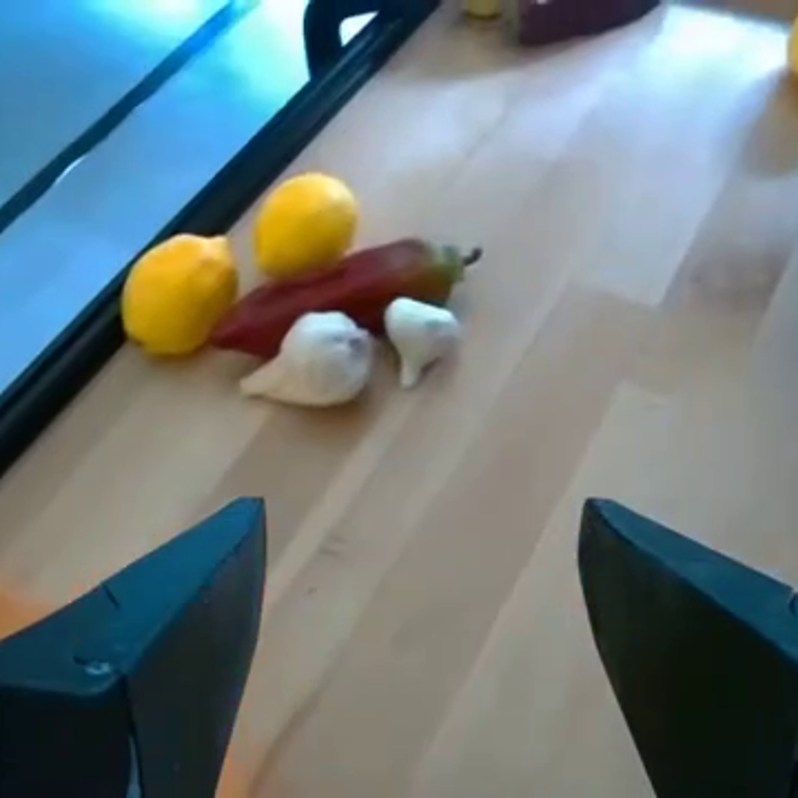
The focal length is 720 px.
Query: If the box drawn around the pepper seen at (413, 269) is expanded until it covers the lemon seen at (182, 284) too, which vertical edge of the box stays where it was, the left or right one?
A) left B) right
Result: B
Query: A gripper sweeps horizontally across the image from the left edge to the right edge. Which does it pass first, the pepper seen at (413, 269) or the lemon?
A) the lemon B) the pepper
Result: A
